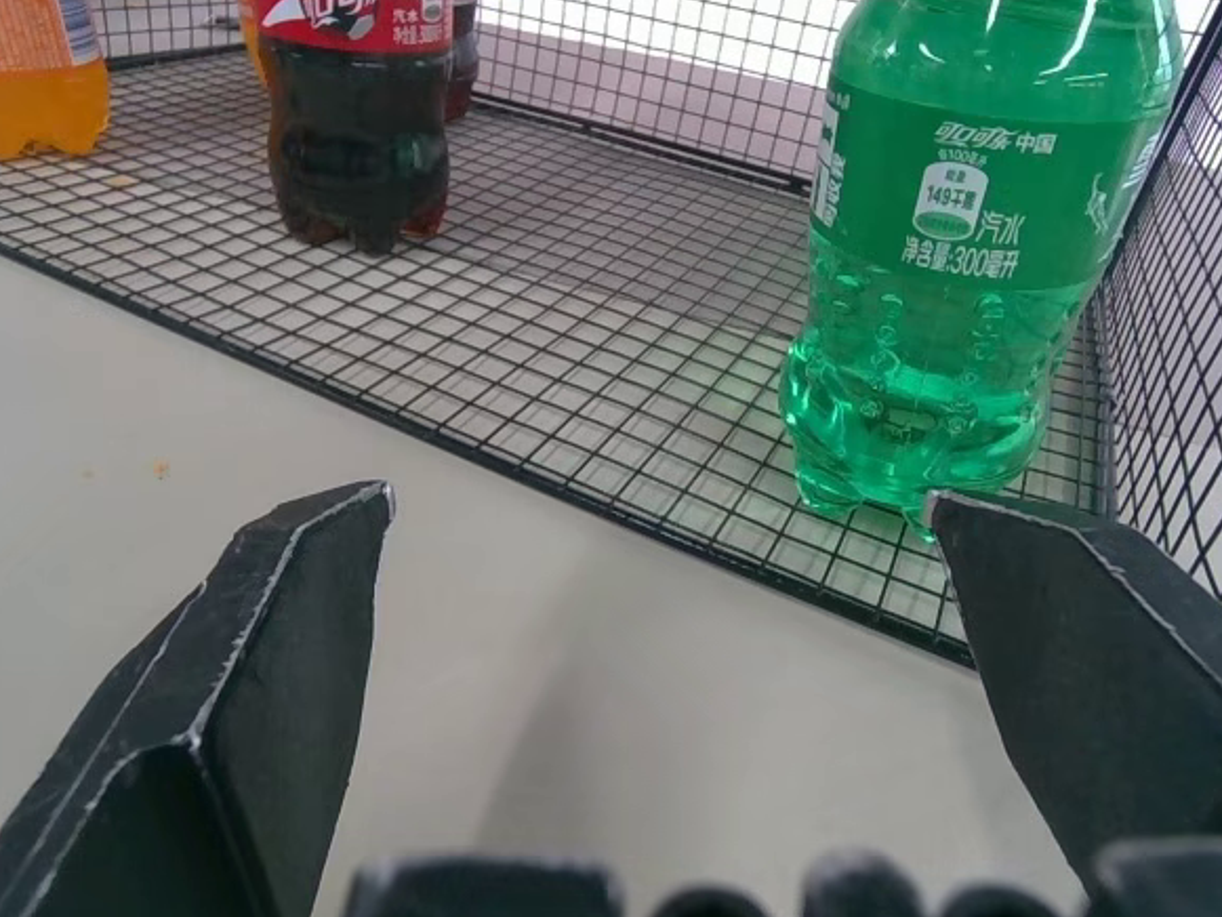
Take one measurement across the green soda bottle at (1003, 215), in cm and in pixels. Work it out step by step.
Actual size ≈ 6.1 cm
Edge pixels: (815, 187), (1120, 234)
Size in the image = √((1120 - 815)² + (234 - 187)²) = 309 px
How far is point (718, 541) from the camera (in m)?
0.189
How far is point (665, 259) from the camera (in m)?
0.319
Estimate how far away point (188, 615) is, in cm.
6.6
